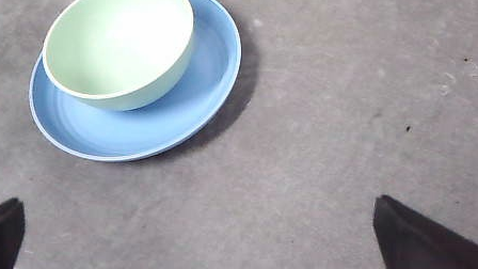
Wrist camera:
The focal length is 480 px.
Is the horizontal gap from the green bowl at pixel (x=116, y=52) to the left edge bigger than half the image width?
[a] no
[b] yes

a

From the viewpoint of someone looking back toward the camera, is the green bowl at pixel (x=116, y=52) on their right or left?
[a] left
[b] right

b

